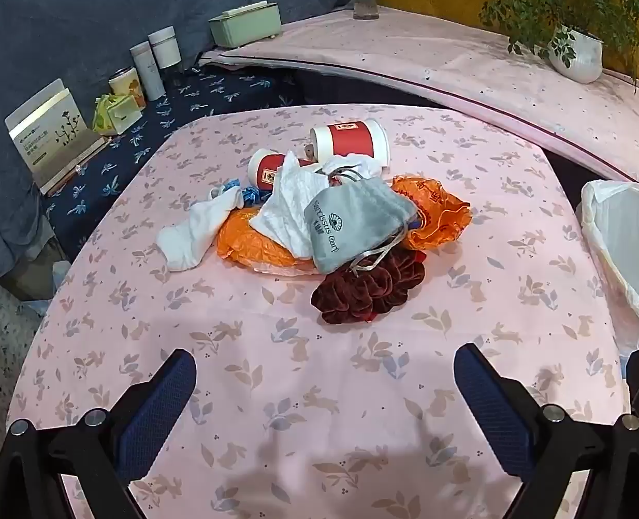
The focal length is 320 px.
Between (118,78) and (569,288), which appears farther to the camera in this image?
(118,78)

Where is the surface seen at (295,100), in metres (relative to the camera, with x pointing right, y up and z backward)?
(-0.068, 0.446, -0.814)

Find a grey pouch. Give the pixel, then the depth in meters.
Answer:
(353, 225), 0.263 meters

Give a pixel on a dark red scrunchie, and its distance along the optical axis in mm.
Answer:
(371, 289), 228 mm

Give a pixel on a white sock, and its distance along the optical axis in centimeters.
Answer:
[198,232], 31.3 centimeters

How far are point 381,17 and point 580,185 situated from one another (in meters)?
0.973

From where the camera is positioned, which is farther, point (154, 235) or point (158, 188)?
point (158, 188)

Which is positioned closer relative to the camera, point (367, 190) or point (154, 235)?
point (367, 190)

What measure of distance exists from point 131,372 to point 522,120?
0.618m

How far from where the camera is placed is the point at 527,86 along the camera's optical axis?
1.531ft

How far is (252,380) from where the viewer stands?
0.803ft

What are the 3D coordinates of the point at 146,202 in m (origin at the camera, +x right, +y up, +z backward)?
(-0.260, 0.084, -0.424)

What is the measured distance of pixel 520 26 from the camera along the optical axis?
470mm

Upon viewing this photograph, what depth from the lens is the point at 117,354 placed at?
10.65 inches

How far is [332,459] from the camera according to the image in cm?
19.8

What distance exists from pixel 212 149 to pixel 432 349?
1.460ft

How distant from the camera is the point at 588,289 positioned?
238 millimetres

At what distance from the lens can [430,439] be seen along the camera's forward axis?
0.196 metres

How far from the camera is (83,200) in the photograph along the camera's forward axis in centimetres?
50.5

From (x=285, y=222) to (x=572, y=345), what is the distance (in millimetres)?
288

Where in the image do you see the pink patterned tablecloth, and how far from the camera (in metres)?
(301, 416), 0.222 metres
